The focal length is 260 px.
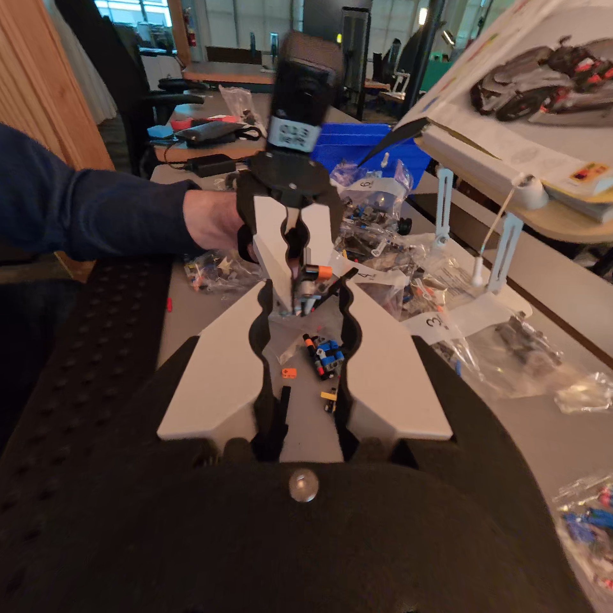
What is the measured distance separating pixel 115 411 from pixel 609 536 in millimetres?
397

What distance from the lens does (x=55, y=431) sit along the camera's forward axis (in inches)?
8.10

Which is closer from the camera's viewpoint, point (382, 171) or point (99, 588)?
point (99, 588)

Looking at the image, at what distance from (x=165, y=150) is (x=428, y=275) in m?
0.670

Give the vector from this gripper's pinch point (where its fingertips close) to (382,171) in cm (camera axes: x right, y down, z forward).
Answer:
(18.0, -30.4, 45.6)

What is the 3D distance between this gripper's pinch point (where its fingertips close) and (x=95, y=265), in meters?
0.352

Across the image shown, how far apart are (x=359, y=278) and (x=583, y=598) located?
0.319 meters

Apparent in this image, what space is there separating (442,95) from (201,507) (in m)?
0.554

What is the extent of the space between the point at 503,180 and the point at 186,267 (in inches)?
15.28

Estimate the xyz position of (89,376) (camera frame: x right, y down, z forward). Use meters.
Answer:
(-0.202, 0.065, 0.239)

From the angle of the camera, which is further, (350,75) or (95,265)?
(350,75)

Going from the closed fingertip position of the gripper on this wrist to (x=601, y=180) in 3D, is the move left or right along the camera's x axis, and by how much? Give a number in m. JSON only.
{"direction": "right", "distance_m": 0.195}

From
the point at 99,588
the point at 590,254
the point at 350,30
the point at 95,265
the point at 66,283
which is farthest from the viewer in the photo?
the point at 590,254

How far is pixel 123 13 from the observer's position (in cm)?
425.0

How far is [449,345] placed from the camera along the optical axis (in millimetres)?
304

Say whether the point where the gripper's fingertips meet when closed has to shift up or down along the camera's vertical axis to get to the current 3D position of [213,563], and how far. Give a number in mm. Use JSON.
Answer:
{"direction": "down", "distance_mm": 55}

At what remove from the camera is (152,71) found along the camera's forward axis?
4.365m

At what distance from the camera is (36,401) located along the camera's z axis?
222 millimetres

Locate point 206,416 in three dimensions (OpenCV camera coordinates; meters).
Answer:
(-0.026, 0.028, 0.065)

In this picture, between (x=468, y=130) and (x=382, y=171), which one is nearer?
(x=468, y=130)

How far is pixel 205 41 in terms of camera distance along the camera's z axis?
4852 millimetres

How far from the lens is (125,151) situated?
295.0 centimetres

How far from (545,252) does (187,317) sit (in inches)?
24.68

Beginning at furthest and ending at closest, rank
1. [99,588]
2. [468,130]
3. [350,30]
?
[350,30] > [468,130] > [99,588]

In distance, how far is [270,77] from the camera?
1.518 m

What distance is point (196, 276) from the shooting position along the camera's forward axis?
35.6 centimetres

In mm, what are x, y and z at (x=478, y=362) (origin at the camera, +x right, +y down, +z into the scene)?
(196, 64, 293)
